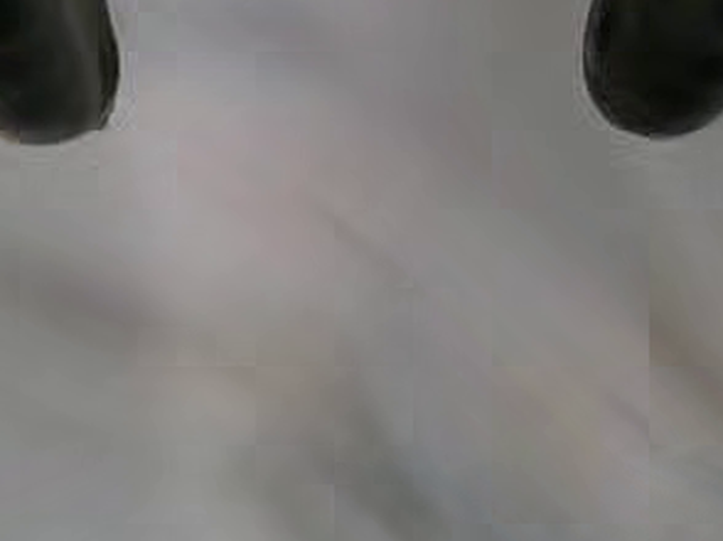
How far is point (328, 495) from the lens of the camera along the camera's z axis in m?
0.675

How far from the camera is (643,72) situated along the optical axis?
0.301ft

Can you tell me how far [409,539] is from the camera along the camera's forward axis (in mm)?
683

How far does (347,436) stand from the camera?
661 mm

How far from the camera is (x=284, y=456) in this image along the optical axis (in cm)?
67.0
